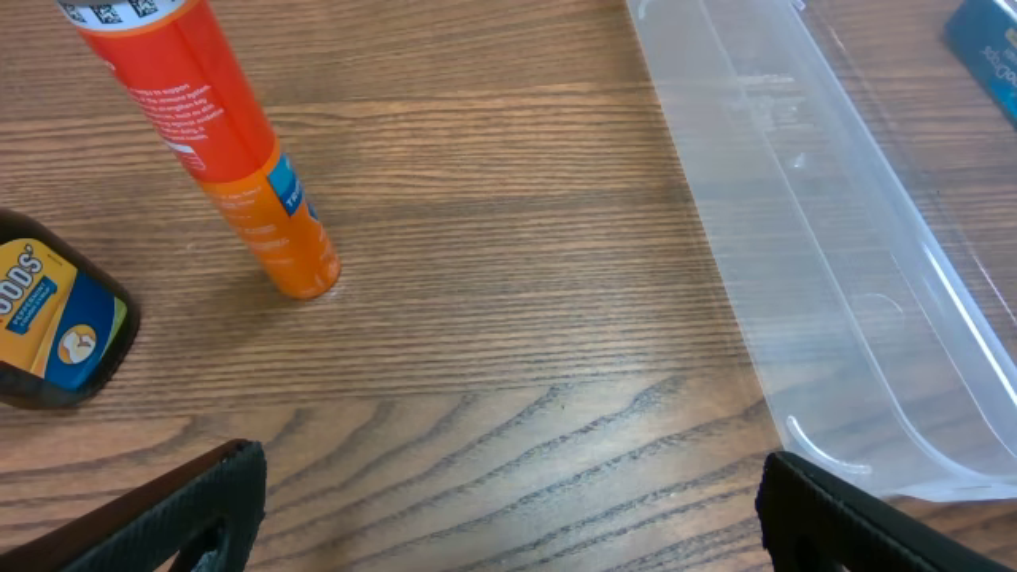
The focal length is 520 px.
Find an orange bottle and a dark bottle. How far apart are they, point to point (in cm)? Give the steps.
Orange bottle: pixel (221, 135), depth: about 14.3 cm
Dark bottle: pixel (56, 318), depth: about 16.9 cm
Gap across the image: about 8.8 cm
Depth gap = 16.9 - 14.3 = 2.6 cm
Straight-line distance = sqrt(gap across the image^2 + depth gap^2) = sqrt(8.8^2 + 2.6^2) = 9.2 cm
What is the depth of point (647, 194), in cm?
24.1
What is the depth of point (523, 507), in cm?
17.7
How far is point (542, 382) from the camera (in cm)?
19.8
